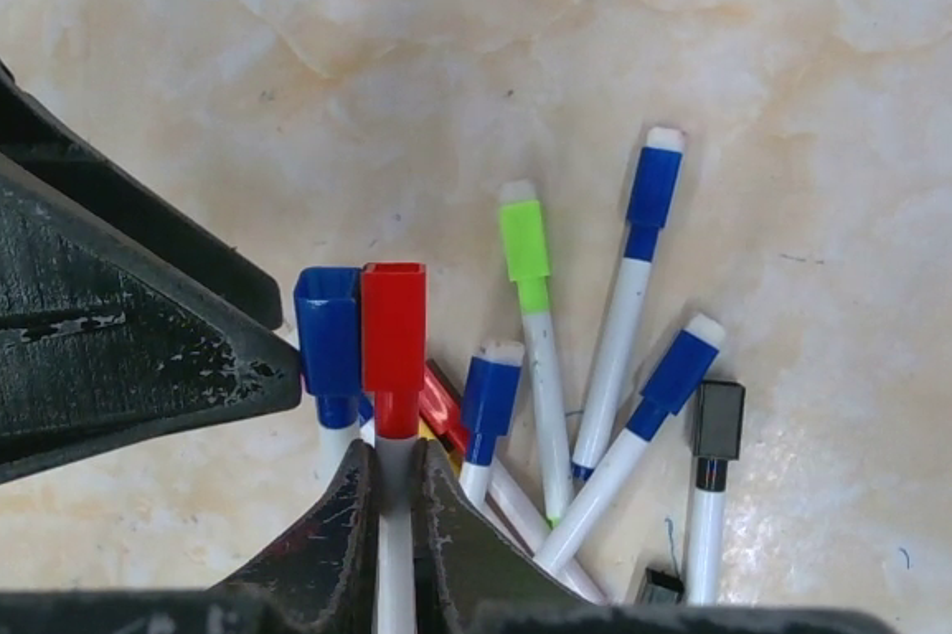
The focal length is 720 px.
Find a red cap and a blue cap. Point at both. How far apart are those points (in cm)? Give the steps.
Red cap: pixel (393, 281), depth ≈ 13.1 cm
Blue cap: pixel (325, 289), depth ≈ 13.4 cm
Gap in the image plane ≈ 1.3 cm
Depth gap = 13.4 - 13.1 = 0.3 cm
Total distance = √(gap in the image plane² + depth gap²) = √(1.3² + 0.3²) = 1.3 cm
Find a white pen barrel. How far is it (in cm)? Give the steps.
Location: (632, 279)
Opposite edges: (588, 470), (636, 259)
Apparent size = √((636 - 588)² + (470 - 259)²) = 216 px
Real size ≈ 6.7 cm
Depth = focal length · real size / apparent size = 720 · 6.7 / 216 = 22.3 cm
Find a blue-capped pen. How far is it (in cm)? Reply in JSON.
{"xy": [690, 355], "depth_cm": 21.3}
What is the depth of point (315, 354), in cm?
13.7
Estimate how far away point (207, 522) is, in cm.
27.5
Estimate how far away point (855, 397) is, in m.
0.212
